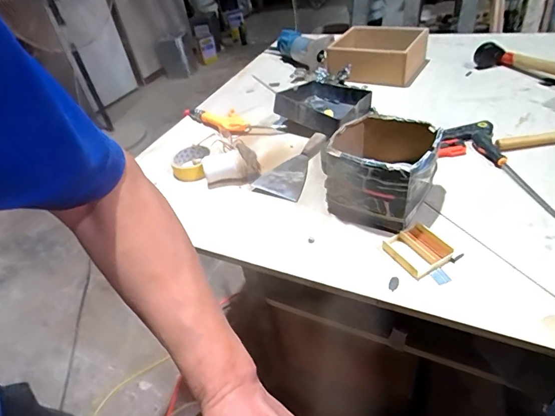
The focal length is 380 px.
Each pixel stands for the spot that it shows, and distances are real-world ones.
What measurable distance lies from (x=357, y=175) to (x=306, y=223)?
144 mm

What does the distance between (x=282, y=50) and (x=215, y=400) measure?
1.111 metres

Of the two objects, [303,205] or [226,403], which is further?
[303,205]

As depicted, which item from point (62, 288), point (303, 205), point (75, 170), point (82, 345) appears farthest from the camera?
point (62, 288)

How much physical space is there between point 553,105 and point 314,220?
0.608 metres

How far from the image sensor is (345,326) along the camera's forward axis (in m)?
0.871

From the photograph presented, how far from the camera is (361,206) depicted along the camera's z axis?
59.0 cm

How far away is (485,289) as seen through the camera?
0.507 m

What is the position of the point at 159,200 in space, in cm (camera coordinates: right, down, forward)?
(-11.3, -0.8, 36.5)

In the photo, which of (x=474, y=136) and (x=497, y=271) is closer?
(x=497, y=271)

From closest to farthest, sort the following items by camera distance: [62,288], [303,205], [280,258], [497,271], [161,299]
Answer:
[161,299] → [497,271] → [303,205] → [280,258] → [62,288]

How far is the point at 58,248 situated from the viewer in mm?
1914

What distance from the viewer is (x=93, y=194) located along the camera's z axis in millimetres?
328

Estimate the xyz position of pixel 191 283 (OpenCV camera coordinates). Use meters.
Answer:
(-0.079, 0.069, 0.349)

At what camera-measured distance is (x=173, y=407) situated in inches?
47.91

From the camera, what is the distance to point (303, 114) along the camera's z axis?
2.653 ft

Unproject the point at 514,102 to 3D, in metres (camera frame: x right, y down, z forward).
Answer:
(0.561, -0.250, 0.913)

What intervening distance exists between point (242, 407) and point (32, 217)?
221.8 cm

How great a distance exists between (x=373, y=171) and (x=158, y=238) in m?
0.320

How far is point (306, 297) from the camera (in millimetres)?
892

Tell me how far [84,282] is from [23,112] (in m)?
1.663

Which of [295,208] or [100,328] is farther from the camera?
[100,328]

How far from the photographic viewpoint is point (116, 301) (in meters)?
1.581
